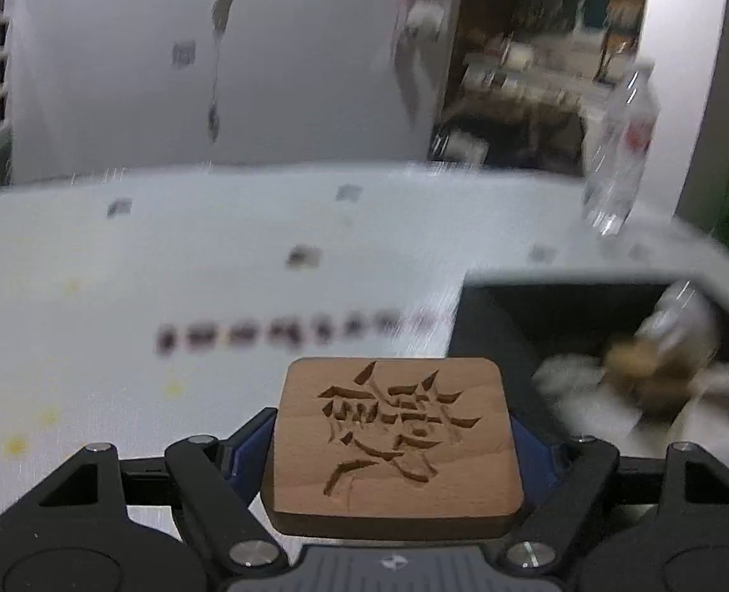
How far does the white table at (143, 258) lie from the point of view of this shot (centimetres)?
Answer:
35.9 cm
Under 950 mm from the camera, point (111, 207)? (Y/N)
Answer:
Y
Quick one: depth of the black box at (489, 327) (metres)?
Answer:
0.205 m
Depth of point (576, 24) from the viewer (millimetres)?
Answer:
2458 mm
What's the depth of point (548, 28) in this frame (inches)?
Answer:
106.4 in
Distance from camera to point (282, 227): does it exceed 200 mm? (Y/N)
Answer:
Y
